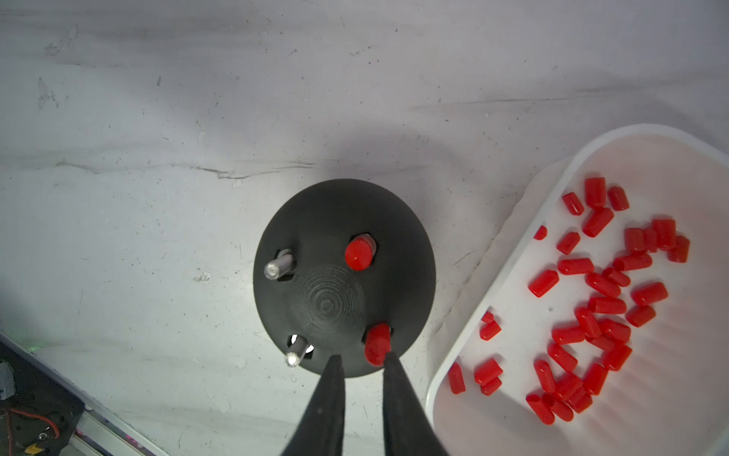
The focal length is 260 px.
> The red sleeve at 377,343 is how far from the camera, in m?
It's 0.110 m away.
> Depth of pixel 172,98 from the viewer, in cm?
It's about 24.6 cm away.
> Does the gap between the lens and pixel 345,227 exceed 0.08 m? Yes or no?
Yes.
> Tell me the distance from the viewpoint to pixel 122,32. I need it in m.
Around 0.248 m.
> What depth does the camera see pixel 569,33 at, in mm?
Its depth is about 210 mm.
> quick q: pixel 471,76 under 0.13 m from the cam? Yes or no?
No.
